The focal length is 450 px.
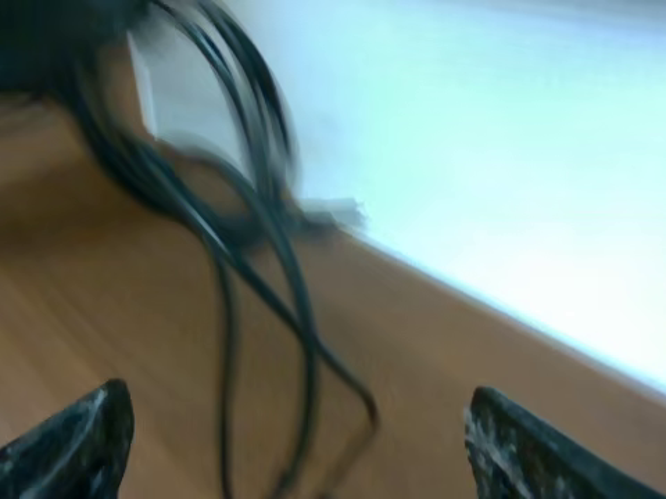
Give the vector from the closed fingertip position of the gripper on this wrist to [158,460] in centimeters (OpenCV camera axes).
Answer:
(-16.1, 16.8, 32.6)

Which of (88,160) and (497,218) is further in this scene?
(88,160)

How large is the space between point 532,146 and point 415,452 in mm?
355

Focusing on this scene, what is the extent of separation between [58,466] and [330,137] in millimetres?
664

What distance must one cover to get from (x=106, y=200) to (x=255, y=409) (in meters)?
0.509

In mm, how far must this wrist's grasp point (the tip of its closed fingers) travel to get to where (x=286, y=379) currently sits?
434

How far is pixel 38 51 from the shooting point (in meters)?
0.153

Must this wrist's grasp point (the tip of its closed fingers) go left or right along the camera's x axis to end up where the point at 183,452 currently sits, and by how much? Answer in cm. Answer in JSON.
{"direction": "left", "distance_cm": 14.0}

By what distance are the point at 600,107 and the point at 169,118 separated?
31.04 inches

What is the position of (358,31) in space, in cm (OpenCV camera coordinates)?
(3.3, -28.5, 58.8)

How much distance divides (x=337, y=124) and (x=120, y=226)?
0.389m

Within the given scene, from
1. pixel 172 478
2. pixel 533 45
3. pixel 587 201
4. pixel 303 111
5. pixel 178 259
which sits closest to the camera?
pixel 172 478

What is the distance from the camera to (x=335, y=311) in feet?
1.983

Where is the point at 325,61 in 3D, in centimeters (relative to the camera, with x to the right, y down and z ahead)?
(-1.2, -26.7, 63.9)

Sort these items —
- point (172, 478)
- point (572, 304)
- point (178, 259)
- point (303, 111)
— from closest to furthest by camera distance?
point (172, 478) → point (572, 304) → point (178, 259) → point (303, 111)

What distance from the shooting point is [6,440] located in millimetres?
420

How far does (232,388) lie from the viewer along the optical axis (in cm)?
49.4

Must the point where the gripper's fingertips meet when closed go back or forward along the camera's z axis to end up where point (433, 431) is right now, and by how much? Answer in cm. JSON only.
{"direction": "forward", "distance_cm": 38.1}

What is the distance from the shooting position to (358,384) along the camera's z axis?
0.513 meters

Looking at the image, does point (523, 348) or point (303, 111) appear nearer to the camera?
point (523, 348)

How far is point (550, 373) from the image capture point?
1.812 feet

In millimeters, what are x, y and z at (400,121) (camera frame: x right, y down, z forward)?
(89, -172, 609)

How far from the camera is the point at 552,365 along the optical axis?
56.2cm

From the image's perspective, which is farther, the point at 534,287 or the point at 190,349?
the point at 534,287

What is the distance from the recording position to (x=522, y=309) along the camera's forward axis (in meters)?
0.621

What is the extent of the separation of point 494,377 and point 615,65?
34.8 cm

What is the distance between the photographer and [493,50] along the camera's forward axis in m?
0.499
